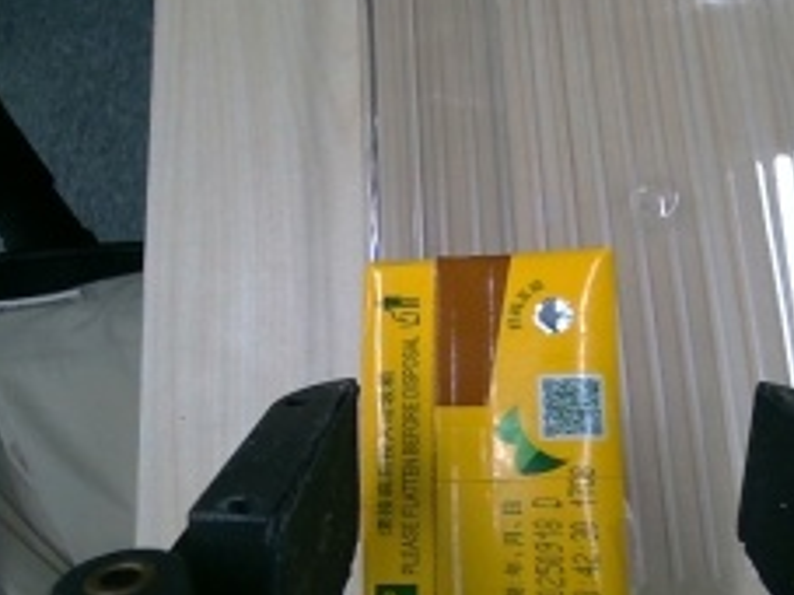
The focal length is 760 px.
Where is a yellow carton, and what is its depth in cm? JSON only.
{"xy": [491, 425], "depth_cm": 11.3}
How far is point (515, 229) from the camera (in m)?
0.245
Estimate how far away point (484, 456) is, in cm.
11.2
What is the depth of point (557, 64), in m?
0.260
